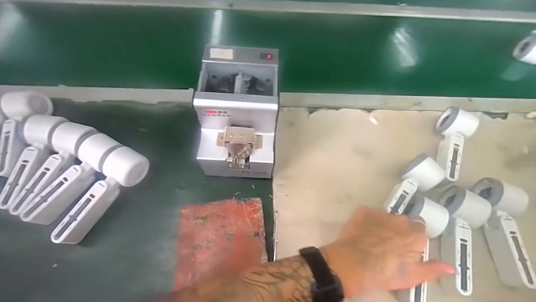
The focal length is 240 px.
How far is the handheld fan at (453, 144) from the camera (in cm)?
46.1
